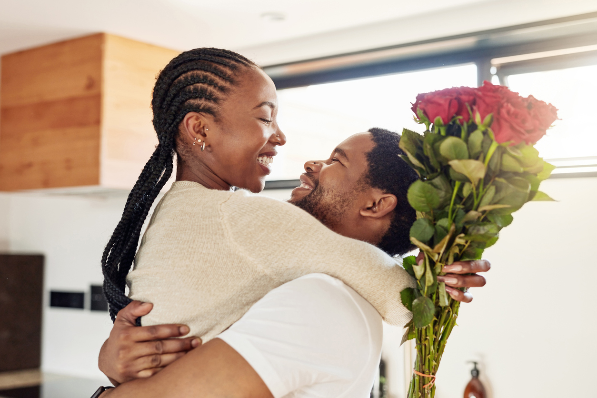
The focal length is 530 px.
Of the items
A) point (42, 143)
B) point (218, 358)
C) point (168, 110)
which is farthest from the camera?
point (42, 143)

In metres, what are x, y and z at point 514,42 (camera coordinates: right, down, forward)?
(0.96, -0.69, 2.36)

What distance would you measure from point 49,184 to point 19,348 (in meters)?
1.25

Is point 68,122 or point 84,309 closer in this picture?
point 68,122

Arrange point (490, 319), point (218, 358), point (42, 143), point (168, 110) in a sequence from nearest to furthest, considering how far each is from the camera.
point (218, 358), point (168, 110), point (490, 319), point (42, 143)

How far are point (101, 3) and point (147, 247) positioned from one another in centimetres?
165

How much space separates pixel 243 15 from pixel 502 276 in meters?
1.62

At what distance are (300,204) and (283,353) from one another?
51 centimetres

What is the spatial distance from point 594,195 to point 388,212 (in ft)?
4.55

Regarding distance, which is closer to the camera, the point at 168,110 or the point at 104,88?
the point at 168,110

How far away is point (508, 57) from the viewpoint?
2.42 metres

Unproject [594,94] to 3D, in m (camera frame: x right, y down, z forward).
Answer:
(1.25, -0.44, 2.24)

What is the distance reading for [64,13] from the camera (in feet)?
7.59

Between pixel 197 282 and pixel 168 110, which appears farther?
pixel 168 110

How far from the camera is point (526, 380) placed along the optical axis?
2.20 metres

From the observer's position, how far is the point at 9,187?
2.87 m

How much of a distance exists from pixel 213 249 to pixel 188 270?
0.05 m

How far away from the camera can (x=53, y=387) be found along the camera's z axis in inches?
113

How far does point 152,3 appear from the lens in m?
2.23

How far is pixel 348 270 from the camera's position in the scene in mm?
862

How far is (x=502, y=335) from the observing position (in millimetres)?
2256

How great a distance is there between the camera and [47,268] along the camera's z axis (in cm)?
341

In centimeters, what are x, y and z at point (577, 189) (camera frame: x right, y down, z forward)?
(114, -4, 217)
